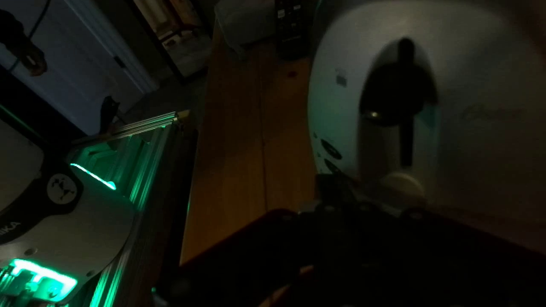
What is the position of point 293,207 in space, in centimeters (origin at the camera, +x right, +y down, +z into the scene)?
(1.5, 4.4, 26.4)

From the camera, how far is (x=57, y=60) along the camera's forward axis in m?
1.712

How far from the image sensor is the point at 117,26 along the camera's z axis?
198.9cm

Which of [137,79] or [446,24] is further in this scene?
[137,79]

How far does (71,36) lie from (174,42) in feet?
3.049

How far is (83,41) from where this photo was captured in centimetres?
186.5

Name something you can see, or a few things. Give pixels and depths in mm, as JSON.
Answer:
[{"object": "lever", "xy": [396, 96], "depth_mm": 102}]

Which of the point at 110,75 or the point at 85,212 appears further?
the point at 110,75

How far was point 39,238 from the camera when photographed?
352mm

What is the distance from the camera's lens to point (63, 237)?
367mm

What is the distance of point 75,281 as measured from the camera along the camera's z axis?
0.394 m

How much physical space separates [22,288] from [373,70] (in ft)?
1.584

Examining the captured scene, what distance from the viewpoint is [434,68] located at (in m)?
0.100

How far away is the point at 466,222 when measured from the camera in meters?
0.133

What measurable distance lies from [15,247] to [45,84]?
5.446 ft

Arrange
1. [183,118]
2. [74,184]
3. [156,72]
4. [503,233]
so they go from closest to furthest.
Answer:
[503,233] < [74,184] < [183,118] < [156,72]

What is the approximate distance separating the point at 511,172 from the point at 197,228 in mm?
241

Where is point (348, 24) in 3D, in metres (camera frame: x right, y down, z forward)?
(0.027, -0.048, 0.116)
